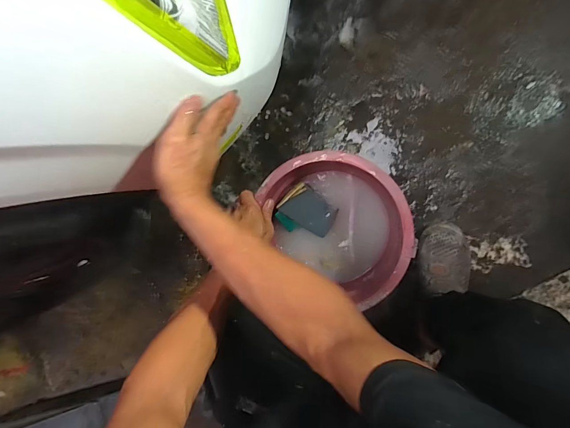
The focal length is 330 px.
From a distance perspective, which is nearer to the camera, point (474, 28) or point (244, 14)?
point (244, 14)

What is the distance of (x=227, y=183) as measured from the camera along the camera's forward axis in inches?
32.42

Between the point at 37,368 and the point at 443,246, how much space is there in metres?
1.08

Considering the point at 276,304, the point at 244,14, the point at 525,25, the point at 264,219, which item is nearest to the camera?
the point at 276,304

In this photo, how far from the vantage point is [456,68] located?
2.229 feet

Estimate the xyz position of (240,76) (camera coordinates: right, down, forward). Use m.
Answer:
(-0.058, -0.183, 0.448)

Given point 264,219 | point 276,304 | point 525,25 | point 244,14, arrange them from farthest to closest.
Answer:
point 525,25 → point 264,219 → point 244,14 → point 276,304

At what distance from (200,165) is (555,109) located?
713 millimetres

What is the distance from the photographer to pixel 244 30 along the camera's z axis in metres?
0.44

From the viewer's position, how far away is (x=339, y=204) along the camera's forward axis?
635mm

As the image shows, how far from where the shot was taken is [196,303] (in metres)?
0.44

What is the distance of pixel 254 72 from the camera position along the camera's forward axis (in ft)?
1.52

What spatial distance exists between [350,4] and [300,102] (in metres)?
0.24

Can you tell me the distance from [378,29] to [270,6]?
13.67 inches

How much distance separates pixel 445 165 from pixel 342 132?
238 millimetres

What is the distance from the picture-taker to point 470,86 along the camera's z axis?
671 millimetres

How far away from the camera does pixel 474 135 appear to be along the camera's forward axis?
681mm

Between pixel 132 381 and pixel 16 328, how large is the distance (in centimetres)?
82.4

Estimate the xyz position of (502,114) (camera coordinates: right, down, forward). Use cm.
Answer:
(46.3, -21.2, 66.5)

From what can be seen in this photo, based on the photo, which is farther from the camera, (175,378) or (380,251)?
(380,251)

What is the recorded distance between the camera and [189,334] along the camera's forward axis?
39.8 centimetres

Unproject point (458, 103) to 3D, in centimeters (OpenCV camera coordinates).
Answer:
(37.4, -23.7, 68.1)

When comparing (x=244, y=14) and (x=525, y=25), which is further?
(x=525, y=25)
